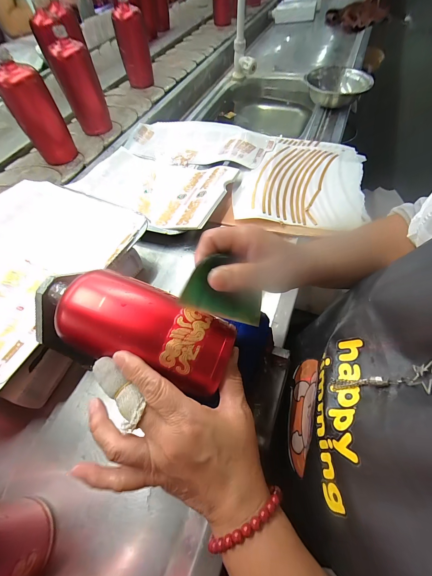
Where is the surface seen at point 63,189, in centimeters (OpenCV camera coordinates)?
(-28.0, -18.2, 46.6)

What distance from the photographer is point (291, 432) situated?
308mm

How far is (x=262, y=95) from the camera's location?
89.8cm

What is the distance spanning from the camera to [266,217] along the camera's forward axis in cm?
44.1

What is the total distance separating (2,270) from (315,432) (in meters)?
0.469

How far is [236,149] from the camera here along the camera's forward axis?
561 mm

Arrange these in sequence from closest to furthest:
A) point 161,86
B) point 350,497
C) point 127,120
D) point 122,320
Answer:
point 350,497, point 122,320, point 127,120, point 161,86

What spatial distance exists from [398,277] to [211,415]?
0.598ft

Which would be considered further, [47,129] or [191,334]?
[47,129]

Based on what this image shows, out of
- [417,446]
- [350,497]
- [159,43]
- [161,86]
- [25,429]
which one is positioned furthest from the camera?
[159,43]

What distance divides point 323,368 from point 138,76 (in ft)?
3.306

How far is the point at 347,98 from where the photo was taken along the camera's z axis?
2.124ft

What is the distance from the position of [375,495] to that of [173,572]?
0.200 meters

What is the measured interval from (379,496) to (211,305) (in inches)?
6.55

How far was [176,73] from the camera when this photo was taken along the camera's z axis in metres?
0.924

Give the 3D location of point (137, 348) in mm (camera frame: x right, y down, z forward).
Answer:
(-71, 54, 229)

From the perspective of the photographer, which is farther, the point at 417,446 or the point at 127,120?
the point at 127,120

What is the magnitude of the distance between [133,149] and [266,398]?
62.0cm

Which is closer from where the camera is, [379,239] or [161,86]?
[379,239]

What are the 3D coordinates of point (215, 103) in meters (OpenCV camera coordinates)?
(-0.001, -0.592, 0.814)

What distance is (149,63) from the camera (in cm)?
77.5

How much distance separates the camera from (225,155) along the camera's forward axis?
561 millimetres

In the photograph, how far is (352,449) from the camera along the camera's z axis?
0.169 meters
